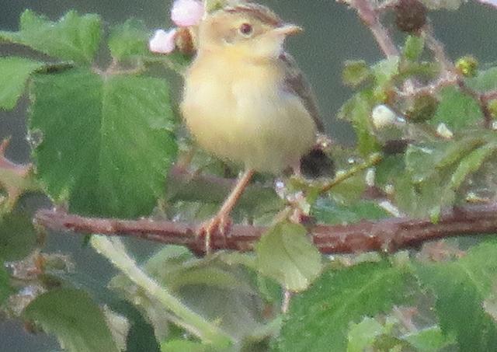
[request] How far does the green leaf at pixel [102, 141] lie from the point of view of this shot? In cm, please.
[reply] Somewhere near 53.1cm.
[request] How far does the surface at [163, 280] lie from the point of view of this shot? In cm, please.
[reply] Somewhere near 63.8cm.
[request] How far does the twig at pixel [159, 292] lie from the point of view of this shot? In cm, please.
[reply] Somewhere near 60.8cm.
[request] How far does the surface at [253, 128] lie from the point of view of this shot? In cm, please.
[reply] Somewhere near 70.1cm.
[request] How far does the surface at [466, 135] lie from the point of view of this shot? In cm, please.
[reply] Somewhere near 50.9cm.
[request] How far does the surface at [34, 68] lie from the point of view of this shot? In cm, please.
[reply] Somewhere near 54.0cm.
